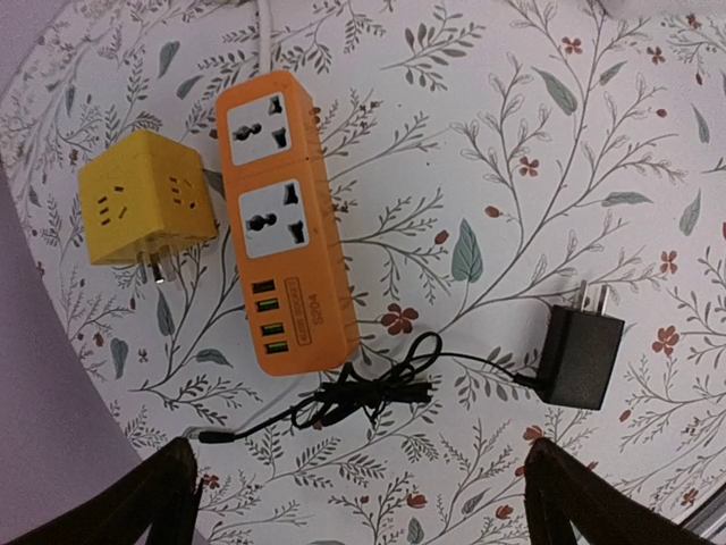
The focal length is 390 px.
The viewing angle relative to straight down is 11 deg.
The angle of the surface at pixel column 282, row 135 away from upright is 90 deg.
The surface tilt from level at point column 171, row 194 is 89 deg.
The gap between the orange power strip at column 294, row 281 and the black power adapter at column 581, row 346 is 9 cm.
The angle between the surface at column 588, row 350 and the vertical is 87 deg.
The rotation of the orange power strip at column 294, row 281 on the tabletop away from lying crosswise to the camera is 78 deg.
